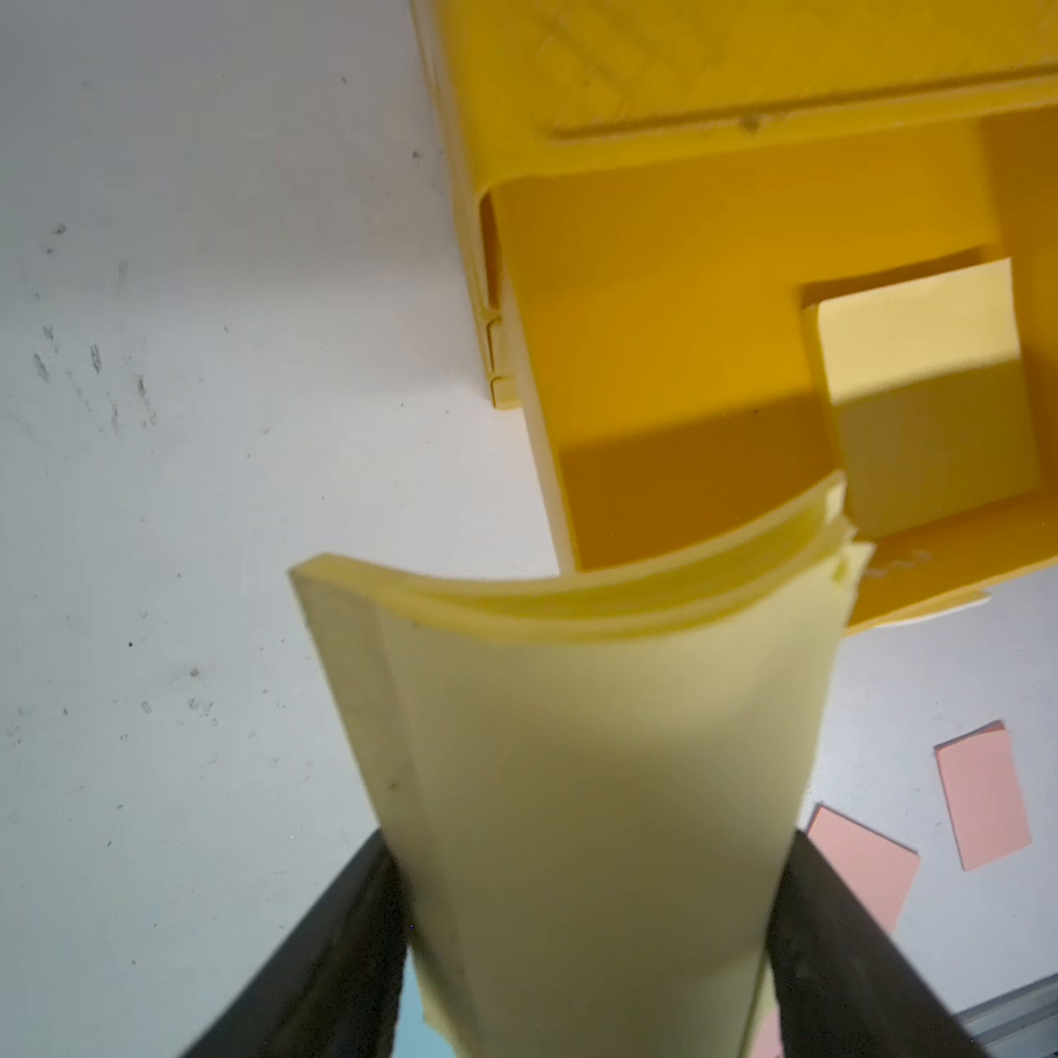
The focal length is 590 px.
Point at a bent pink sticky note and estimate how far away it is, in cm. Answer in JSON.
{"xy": [975, 762], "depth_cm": 38.3}
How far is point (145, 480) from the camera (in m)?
0.308
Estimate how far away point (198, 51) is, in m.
0.316
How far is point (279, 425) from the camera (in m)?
0.319
